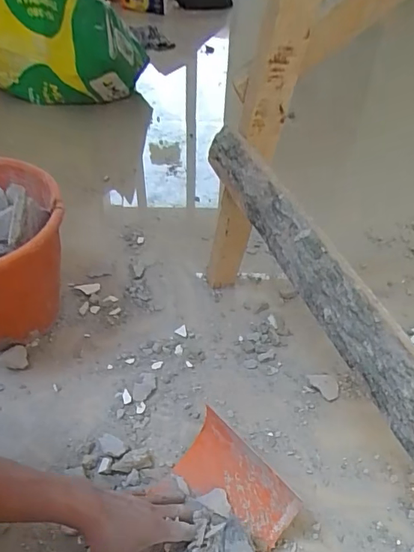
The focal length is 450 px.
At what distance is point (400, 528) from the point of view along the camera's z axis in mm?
535

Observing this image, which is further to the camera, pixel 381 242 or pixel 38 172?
pixel 381 242

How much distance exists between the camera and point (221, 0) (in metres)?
2.39

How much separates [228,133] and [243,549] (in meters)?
0.55

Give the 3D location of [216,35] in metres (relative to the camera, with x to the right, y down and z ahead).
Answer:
(0.051, -0.958, 2.266)

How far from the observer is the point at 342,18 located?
0.65m

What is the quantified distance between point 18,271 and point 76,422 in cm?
22.8

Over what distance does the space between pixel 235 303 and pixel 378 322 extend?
46.2 cm

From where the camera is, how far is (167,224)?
1081 mm

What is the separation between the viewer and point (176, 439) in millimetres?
638

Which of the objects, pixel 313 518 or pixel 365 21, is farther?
pixel 365 21

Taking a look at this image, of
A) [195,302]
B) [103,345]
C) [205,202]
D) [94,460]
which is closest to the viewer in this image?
[94,460]

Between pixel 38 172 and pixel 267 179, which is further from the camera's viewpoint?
pixel 38 172

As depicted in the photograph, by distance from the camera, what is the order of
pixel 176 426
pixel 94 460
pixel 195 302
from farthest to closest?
pixel 195 302 > pixel 176 426 > pixel 94 460

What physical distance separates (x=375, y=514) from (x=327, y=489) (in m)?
0.07

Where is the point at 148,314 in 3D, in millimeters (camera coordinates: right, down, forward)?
(-107, 82, 852)

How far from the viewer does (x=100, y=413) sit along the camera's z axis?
0.67m

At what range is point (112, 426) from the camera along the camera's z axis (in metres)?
0.65

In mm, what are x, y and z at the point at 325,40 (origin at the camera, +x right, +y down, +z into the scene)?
(150, -274, 653)

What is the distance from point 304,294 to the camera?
0.51 meters

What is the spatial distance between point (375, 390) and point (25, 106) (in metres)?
1.68

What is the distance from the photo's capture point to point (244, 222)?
2.575ft

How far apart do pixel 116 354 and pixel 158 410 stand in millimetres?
135
